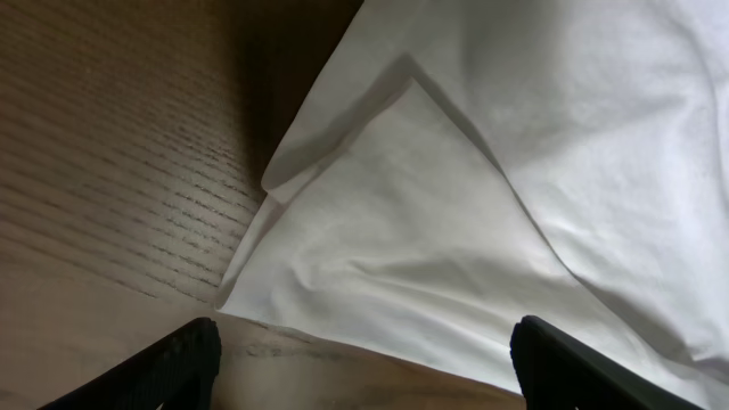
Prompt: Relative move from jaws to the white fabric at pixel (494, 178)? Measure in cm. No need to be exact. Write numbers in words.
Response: Six centimetres to the right, one centimetre up and nine centimetres forward

